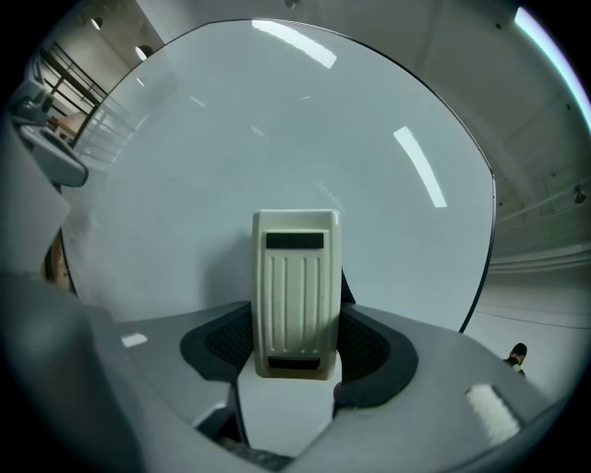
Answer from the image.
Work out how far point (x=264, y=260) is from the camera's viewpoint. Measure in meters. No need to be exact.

Approximately 0.08 meters.

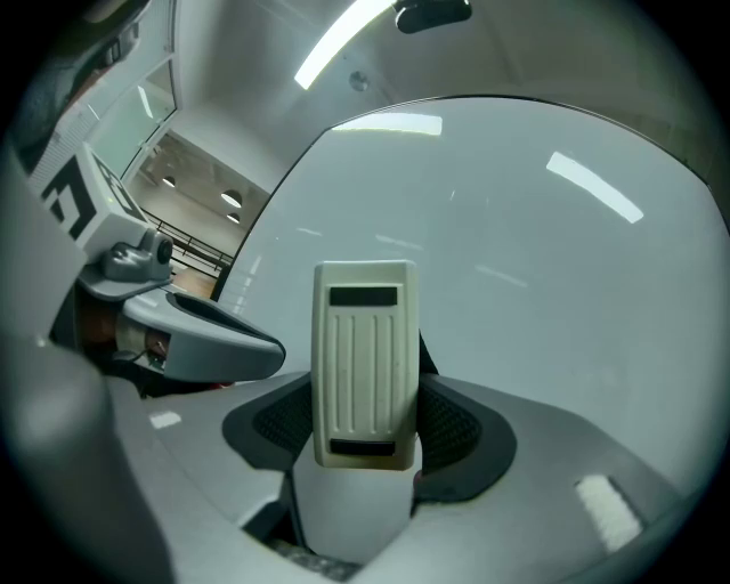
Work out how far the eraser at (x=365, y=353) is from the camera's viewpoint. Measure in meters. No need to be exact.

Approximately 0.07 meters.

